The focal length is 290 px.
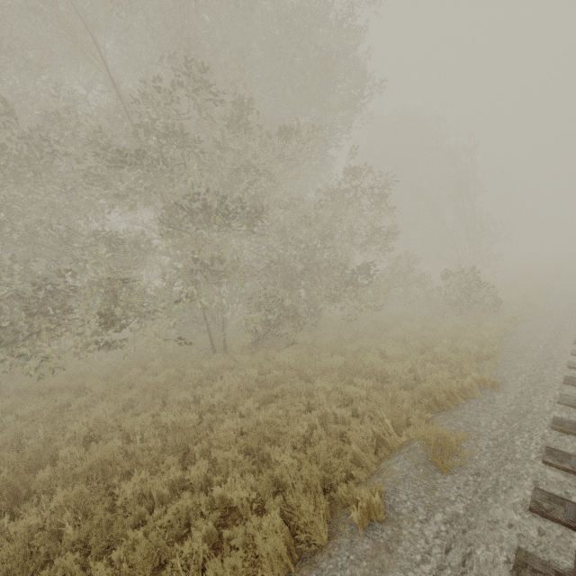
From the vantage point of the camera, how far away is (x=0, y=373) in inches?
410

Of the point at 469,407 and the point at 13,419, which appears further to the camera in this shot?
the point at 13,419

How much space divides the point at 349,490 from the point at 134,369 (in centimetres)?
769

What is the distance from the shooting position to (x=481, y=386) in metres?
6.43

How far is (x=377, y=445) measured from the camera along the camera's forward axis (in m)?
5.54

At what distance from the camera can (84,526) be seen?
3834mm

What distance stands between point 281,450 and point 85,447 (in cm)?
433

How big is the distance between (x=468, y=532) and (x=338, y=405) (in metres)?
3.84

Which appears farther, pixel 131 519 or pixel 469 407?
pixel 469 407

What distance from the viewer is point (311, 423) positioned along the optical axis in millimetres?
6125

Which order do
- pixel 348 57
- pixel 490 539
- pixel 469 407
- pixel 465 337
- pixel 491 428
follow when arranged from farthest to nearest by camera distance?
pixel 348 57
pixel 465 337
pixel 469 407
pixel 491 428
pixel 490 539

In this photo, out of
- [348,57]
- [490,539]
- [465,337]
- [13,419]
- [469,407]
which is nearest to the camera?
[490,539]

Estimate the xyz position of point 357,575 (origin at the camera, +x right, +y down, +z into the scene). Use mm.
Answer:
(710, 2925, 2930)

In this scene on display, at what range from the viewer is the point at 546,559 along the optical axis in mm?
2795

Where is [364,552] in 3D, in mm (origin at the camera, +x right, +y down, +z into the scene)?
(831, 2888, 3148)

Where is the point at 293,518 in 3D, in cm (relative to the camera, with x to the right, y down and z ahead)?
(8, 297, 371)

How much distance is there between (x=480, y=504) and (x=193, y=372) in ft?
25.2

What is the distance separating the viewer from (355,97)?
11812 mm

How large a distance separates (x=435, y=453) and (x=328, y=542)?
1.87 metres

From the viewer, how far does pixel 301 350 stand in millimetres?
10531

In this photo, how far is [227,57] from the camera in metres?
12.2

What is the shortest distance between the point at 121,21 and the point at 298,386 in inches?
479
